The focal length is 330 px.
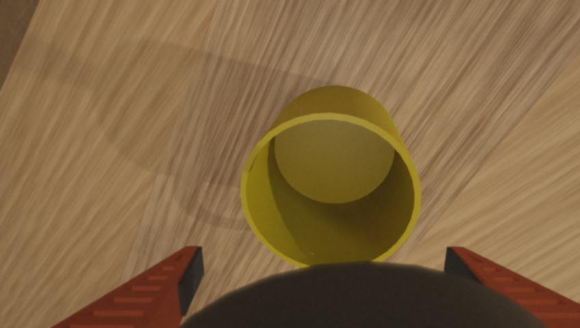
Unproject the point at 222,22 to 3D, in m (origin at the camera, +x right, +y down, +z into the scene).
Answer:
(-0.043, -0.091, 0.215)

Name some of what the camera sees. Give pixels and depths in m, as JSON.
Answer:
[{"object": "mug", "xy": [331, 181], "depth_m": 0.240}]

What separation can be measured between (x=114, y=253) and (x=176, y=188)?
0.101m

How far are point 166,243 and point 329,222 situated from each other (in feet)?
0.504

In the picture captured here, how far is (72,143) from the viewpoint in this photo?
0.269m

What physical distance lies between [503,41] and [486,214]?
116 mm

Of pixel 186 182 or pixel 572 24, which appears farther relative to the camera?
pixel 186 182

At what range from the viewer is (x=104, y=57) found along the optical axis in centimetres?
23.7

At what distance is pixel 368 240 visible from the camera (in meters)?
0.190

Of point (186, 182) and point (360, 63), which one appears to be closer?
point (360, 63)

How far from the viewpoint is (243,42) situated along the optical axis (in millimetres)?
218

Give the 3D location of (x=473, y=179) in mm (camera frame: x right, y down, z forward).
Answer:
(125, 10, 228)

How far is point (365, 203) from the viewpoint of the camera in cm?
23.0

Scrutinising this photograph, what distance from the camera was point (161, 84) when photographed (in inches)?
9.37

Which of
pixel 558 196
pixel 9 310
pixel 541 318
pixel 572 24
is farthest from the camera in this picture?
pixel 9 310

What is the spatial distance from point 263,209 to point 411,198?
0.266 feet

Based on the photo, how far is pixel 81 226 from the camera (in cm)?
30.1

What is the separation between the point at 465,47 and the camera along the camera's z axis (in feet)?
0.651
